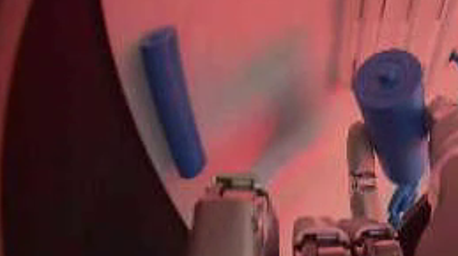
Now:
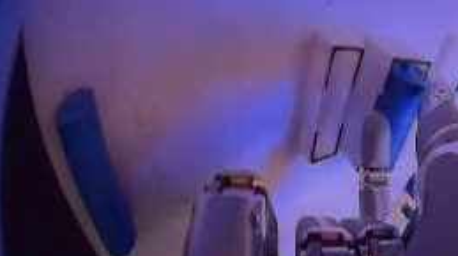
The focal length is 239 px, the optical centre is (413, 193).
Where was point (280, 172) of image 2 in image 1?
[323, 101]
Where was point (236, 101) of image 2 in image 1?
[286, 34]
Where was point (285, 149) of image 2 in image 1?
[327, 77]
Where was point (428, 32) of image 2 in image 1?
out of view
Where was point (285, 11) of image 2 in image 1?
out of view
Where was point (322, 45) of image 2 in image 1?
out of view
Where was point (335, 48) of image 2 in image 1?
out of view
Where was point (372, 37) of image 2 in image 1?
out of view
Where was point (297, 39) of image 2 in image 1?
out of view
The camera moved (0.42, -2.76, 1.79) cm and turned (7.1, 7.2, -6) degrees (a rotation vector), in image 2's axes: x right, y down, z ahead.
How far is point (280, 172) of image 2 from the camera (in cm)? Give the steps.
Match in image 1: (323, 101)
Lens distortion: too large to triangulate
Estimated depth ≈ 12.4 cm
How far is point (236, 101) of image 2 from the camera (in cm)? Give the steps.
Match in image 1: (286, 34)
Lens distortion: too large to triangulate
Estimated depth ≈ 8.0 cm
